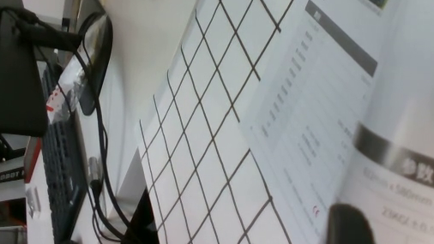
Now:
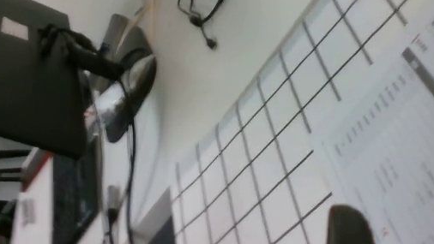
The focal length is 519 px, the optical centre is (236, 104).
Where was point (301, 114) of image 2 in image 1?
[236, 36]
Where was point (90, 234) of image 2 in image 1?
[83, 209]
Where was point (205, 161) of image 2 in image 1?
[162, 110]
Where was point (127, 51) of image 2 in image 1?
[84, 20]
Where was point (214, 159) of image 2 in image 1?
[170, 106]
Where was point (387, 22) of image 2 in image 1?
out of view
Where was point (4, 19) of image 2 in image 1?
out of view
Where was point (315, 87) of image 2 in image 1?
[243, 5]
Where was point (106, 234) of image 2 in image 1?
[94, 206]
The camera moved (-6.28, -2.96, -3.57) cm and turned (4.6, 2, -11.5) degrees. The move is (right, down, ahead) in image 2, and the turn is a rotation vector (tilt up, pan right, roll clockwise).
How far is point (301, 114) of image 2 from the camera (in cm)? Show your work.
Match in image 1: (236, 36)
Lens distortion: small
Corrected for the turn = (236, 36) rotated by (-4.6, -2, 11.5) degrees = (227, 77)
Disparity in x = 227 - 301 = -74 px
Pixels from centre = 227 - 236 = -9 px
Depth = (focal length × move right - pixels from centre × move ahead) / disparity = (519 × (-6.28) - (-9) × (-3.57)) / (-74) = (-3259.32 - 32.13) / (-74) = -3291.45 / (-74) = 44.5 cm
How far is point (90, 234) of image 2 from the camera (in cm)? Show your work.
Match in image 1: (83, 209)
Lens distortion: small
Corrected for the turn = (83, 209) rotated by (-4.6, -2, 11.5) degrees = (38, 219)
Disparity in x = 38 - 90 = -52 px
Pixels from centre = 38 - 236 = -198 px
Depth = (focal length × move right - pixels from centre × move ahead) / disparity = (519 × (-6.28) - (-198) × (-3.57)) / (-52) = (-3259.32 - 706.86) / (-52) = -3966.18 / (-52) = 76.3 cm
